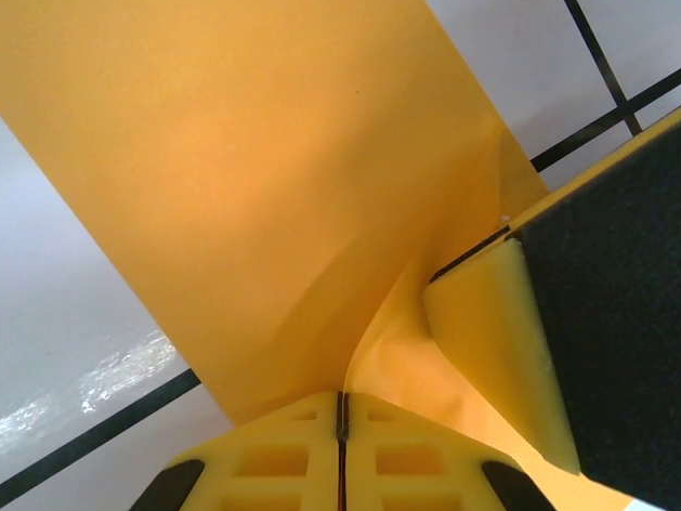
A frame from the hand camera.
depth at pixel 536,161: 11.1 centimeters
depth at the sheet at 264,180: 9.5 centimeters
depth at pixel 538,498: 5.4 centimeters
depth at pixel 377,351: 9.7 centimeters
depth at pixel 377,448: 6.8 centimeters
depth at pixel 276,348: 9.3 centimeters
